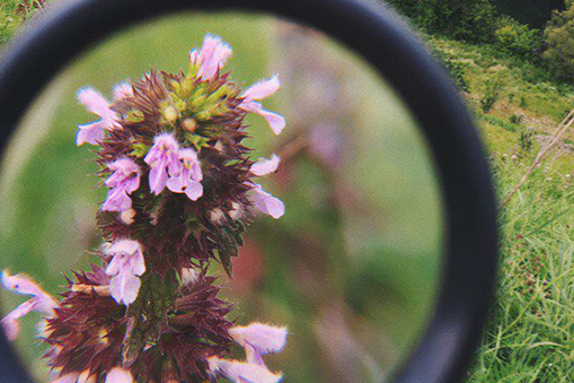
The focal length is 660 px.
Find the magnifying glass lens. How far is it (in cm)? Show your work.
Location: (217, 236)
Opposite edges: (37, 379), (396, 97)
Size in pixels = sqrt((396 - 37)^2 + (379 - 97)^2) = 457 px
Physical size ≈ 7.1 cm
Distance = focal length * physical size / size in pixels = 660 * 7.1 / 457 = 10.3 cm
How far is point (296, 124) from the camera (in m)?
0.105
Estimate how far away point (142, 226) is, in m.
0.103
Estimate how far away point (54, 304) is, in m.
0.103
